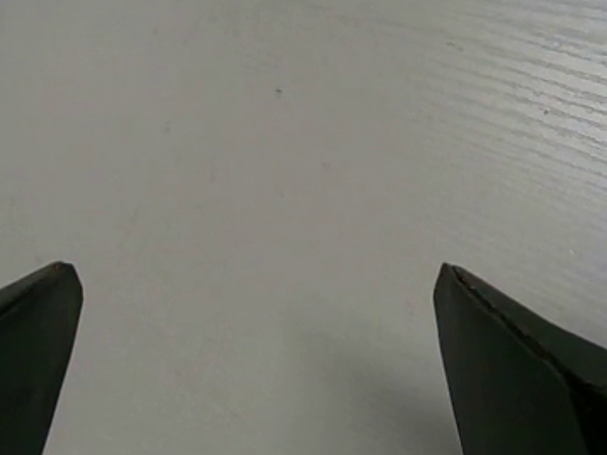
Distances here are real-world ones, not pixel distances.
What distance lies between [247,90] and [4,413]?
22.2cm

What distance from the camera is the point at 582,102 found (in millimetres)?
230

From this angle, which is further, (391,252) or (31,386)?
(391,252)

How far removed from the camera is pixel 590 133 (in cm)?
22.8

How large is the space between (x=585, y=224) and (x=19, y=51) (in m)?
0.347

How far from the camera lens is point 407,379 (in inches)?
10.27

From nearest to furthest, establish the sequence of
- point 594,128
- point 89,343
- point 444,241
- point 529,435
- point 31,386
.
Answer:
point 529,435, point 31,386, point 594,128, point 444,241, point 89,343

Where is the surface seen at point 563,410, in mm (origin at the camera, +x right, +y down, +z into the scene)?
(33, 23, 86)

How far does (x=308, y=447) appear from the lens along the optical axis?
0.283 meters

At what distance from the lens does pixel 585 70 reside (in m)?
0.230

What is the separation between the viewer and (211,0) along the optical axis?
0.324 metres

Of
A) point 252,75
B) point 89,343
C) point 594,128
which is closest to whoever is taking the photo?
point 594,128

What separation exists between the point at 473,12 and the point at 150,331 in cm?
21.3

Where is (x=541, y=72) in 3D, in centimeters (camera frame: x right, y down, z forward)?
(8.5, -5.6, 23.8)

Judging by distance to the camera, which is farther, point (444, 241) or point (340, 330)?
point (340, 330)

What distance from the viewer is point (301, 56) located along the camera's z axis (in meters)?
0.294

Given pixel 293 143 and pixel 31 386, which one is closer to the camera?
pixel 31 386

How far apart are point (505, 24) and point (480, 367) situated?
165 millimetres

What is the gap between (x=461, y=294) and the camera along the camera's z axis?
0.132 m

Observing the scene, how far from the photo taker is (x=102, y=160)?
1.187 ft

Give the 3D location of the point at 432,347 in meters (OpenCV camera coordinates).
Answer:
(0.049, 0.045, 0.256)

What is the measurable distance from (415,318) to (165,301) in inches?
5.23
